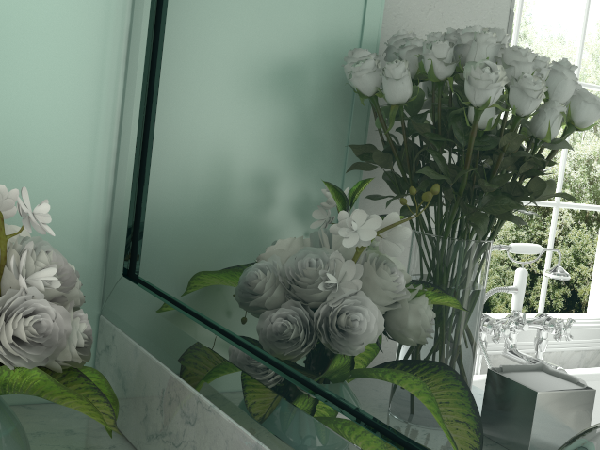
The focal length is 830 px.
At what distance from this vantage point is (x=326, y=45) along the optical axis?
2.55ft

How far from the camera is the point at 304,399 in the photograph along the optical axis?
0.76 metres

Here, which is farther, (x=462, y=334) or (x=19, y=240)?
(x=19, y=240)

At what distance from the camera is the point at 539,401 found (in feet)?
1.79

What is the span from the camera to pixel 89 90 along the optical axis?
3.90 ft

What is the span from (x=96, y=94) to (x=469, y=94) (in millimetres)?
723

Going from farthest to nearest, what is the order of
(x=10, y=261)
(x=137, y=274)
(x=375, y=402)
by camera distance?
(x=137, y=274)
(x=10, y=261)
(x=375, y=402)

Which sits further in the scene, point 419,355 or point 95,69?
point 95,69

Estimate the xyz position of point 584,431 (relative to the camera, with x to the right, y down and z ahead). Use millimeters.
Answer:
(173, 126, 514)

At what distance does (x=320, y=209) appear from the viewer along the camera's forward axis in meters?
0.77

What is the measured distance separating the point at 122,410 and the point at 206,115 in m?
0.43

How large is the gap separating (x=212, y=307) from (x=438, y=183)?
1.31ft

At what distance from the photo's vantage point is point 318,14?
791 mm

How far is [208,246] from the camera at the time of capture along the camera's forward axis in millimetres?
972

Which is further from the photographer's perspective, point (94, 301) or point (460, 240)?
point (94, 301)

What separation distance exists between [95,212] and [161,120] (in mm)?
199

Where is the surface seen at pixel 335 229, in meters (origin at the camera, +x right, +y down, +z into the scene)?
(0.03, 0.00, 0.75)

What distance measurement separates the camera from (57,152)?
1.18 m

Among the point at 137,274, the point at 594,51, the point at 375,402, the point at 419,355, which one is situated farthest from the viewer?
the point at 137,274

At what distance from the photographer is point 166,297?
107 centimetres

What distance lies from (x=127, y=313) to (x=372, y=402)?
54cm

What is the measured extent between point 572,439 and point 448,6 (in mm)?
325

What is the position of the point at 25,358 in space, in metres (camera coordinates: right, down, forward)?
(-0.28, 0.14, 0.86)
